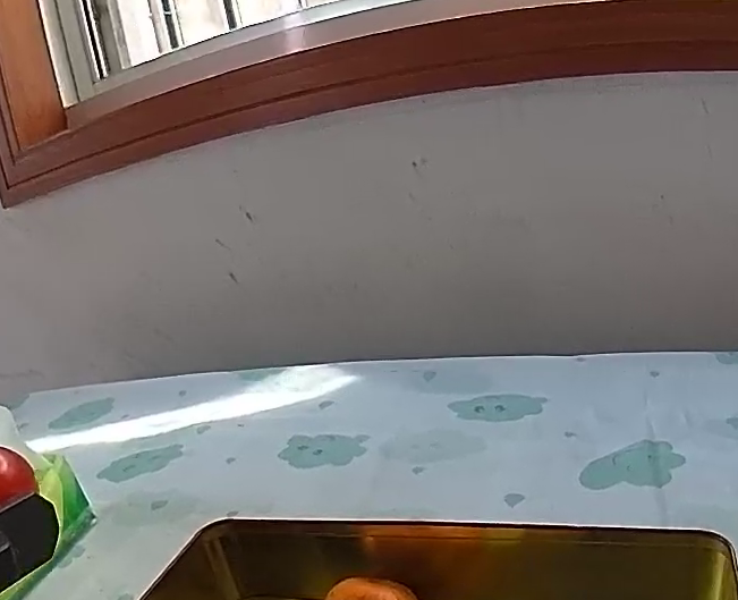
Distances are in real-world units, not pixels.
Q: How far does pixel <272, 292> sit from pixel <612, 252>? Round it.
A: About 36cm
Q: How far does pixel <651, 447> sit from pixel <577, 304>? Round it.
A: About 26cm
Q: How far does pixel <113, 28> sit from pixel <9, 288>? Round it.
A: About 41cm
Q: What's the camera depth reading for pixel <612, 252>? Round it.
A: About 61cm
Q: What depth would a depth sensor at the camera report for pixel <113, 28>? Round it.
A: About 93cm
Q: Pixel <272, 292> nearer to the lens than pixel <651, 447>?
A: No
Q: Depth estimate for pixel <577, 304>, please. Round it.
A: About 64cm
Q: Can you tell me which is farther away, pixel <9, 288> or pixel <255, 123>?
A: Pixel <9, 288>
